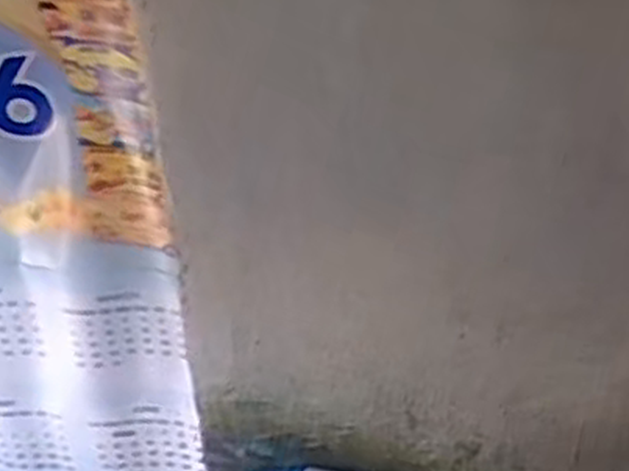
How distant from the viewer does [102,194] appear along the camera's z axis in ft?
1.964

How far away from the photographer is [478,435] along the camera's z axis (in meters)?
0.625

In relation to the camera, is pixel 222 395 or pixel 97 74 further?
pixel 222 395

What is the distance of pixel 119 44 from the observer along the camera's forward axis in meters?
0.536

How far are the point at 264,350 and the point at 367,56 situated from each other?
0.206 metres

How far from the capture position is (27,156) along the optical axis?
0.596 metres

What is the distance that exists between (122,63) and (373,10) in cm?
16.3

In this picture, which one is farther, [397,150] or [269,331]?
[269,331]

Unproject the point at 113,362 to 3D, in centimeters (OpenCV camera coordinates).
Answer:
(-14.6, 9.2, 67.1)

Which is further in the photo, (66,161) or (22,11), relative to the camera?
(66,161)

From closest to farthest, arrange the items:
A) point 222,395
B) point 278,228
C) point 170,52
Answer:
point 170,52
point 278,228
point 222,395

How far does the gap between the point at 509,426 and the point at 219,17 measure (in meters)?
0.322

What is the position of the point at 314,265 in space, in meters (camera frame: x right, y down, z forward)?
(0.000, 0.018, 0.564)

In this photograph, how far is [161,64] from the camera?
0.497m

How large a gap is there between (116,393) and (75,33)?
0.276 meters

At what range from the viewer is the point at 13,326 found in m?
0.667

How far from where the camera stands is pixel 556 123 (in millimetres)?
510

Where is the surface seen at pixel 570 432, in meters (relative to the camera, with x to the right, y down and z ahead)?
(0.162, 0.126, 0.613)

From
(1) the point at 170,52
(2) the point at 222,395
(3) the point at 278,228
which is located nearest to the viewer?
(1) the point at 170,52

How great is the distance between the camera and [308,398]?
61.7 centimetres

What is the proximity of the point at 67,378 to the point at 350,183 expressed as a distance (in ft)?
0.936

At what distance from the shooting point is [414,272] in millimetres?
567

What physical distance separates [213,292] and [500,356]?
0.181 metres
